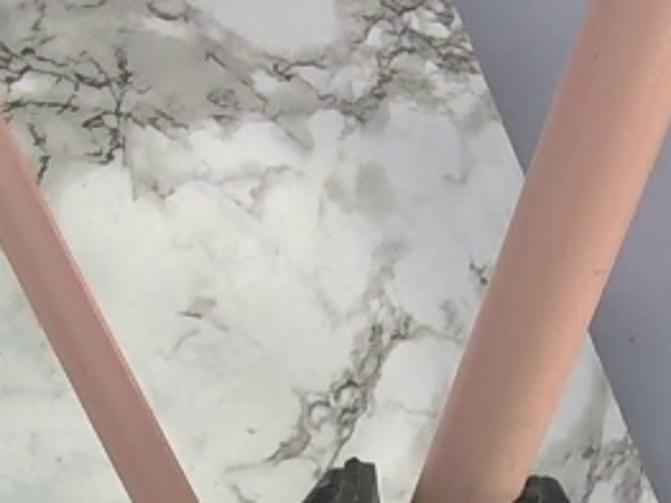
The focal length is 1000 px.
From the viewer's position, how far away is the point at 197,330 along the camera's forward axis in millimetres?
293

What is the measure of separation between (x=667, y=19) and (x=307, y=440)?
232 mm

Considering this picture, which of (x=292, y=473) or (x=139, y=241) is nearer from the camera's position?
(x=139, y=241)

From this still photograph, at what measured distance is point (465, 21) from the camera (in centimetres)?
50.9

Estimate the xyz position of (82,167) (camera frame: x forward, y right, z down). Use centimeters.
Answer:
(27.7, -6.5, -2.1)

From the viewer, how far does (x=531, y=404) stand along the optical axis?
11.9cm

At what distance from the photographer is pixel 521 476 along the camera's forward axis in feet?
0.41

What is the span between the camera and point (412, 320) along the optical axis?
1.262ft

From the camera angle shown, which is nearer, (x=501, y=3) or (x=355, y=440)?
(x=355, y=440)

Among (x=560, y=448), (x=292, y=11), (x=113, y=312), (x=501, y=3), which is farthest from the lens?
(x=501, y=3)

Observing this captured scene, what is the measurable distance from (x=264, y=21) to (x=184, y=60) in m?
0.05

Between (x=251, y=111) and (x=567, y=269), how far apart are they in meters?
0.24

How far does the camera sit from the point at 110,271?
274mm

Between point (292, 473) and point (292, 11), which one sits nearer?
point (292, 473)

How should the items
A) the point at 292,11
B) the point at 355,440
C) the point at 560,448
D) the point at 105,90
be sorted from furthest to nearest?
the point at 560,448
the point at 292,11
the point at 355,440
the point at 105,90

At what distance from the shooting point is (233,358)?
0.987ft

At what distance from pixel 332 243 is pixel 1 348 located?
14.0cm

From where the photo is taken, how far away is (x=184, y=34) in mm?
324

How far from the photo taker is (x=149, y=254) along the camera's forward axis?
28.7cm

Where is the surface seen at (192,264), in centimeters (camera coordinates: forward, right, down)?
(29.9, -4.0, 0.4)

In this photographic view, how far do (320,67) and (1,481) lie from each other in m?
0.20

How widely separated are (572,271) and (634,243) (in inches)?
16.93

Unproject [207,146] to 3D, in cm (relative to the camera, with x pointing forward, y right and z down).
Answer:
(31.8, -3.8, -3.1)
